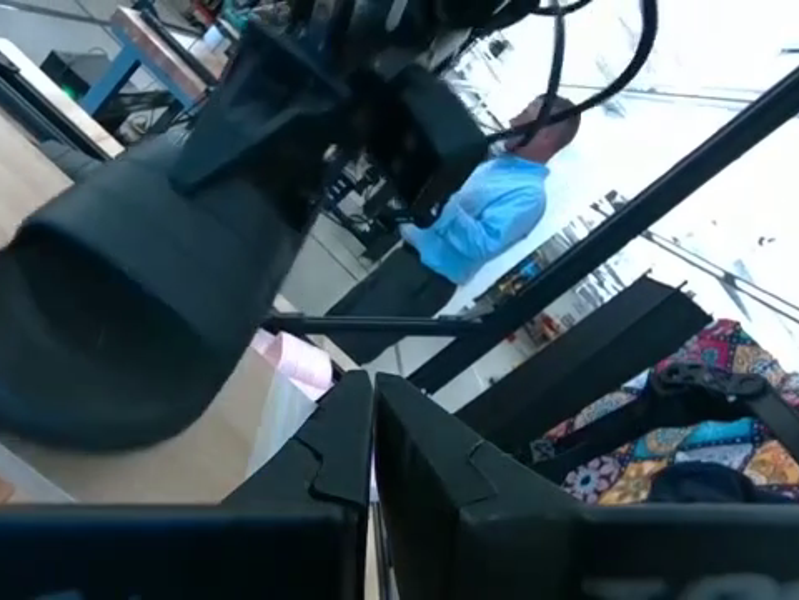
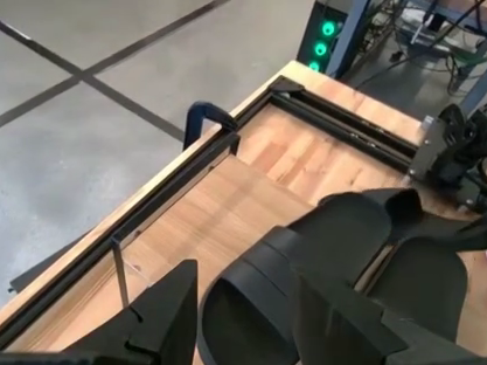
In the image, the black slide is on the right.
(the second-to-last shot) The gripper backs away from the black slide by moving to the right.
